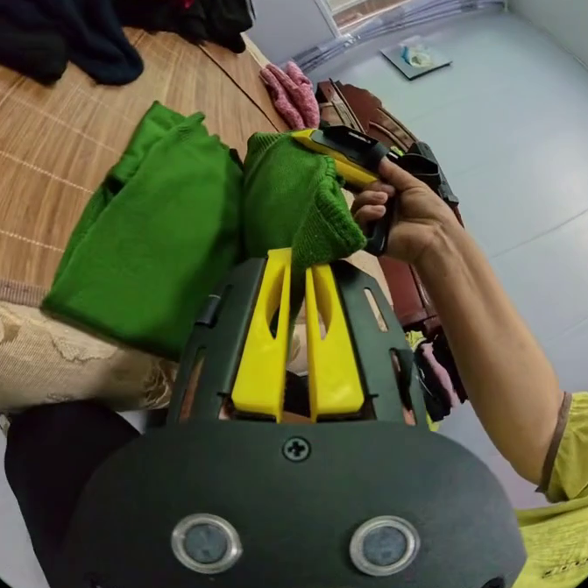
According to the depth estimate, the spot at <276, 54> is 1.88 metres from the camera.
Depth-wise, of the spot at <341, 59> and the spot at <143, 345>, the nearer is the spot at <143, 345>.
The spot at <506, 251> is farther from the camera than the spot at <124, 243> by 1.18 metres.
